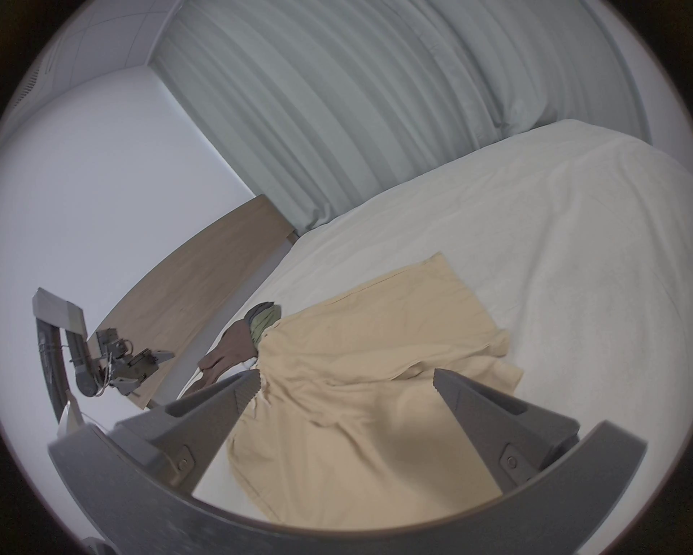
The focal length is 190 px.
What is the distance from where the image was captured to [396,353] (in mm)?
188

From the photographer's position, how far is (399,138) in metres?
0.851

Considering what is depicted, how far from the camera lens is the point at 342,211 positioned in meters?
1.271

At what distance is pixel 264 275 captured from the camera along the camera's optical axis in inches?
46.21

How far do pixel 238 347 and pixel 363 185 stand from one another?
3.546 ft

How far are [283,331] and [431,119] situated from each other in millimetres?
1160

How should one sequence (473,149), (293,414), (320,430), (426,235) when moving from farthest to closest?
(473,149), (426,235), (293,414), (320,430)

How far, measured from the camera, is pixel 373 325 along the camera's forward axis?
0.279 m

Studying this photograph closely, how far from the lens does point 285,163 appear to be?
113.4cm

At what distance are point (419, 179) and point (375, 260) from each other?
66.9 centimetres

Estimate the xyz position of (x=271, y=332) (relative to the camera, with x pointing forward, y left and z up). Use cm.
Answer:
(41.3, 17.3, -12.6)

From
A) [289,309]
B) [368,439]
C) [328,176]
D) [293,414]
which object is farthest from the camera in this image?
[328,176]

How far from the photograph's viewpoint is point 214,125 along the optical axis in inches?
37.57

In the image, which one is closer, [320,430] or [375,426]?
[375,426]

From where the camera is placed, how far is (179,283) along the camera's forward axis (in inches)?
30.49

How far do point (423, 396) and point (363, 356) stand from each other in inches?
3.38

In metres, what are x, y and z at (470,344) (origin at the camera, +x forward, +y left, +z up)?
(0.163, -0.128, -0.067)

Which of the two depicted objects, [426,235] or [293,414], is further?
[426,235]

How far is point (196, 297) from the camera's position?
2.702 ft

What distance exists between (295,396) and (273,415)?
70mm

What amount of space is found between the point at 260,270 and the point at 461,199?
114.1cm

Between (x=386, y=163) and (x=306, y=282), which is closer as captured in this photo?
(x=306, y=282)

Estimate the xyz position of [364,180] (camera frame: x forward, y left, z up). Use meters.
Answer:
(1.081, -0.117, 0.603)
